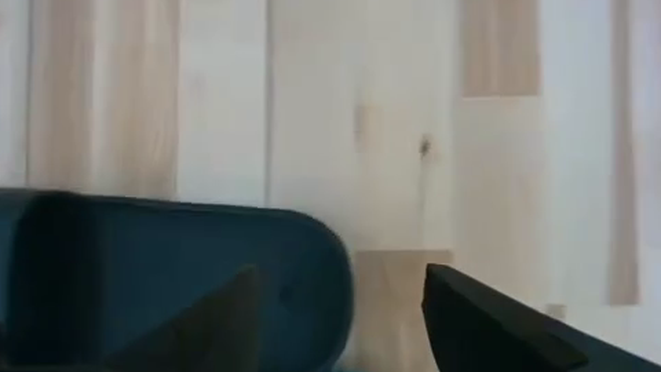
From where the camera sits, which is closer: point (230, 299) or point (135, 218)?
point (230, 299)

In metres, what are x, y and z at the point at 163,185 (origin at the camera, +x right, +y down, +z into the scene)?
(-0.082, 0.000, 0.214)

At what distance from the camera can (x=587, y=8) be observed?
226 mm

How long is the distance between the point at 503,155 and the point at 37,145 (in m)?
0.23

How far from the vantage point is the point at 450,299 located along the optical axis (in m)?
0.09

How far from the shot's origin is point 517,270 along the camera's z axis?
21.4 cm

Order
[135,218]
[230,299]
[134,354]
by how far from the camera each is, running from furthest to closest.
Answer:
1. [135,218]
2. [230,299]
3. [134,354]

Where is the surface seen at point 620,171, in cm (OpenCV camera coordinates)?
(13.8, -0.7, 21.9)

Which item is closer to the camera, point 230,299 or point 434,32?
point 230,299

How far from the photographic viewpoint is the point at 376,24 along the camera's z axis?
0.732ft

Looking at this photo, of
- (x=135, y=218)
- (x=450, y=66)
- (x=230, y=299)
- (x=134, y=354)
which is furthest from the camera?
(x=450, y=66)

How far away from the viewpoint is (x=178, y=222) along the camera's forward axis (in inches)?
7.90

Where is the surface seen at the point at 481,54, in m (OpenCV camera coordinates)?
(0.073, -0.063, 0.223)

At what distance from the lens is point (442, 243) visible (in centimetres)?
21.5

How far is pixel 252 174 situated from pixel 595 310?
17.5 centimetres

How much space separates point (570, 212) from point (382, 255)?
0.09 m

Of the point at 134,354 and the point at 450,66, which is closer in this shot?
the point at 134,354

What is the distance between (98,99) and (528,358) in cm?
22.1

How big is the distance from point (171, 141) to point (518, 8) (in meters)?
0.18

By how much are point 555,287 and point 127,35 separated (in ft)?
0.79

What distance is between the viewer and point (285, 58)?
8.70 inches

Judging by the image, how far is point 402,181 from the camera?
0.22 m

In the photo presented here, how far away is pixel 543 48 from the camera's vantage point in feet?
0.73
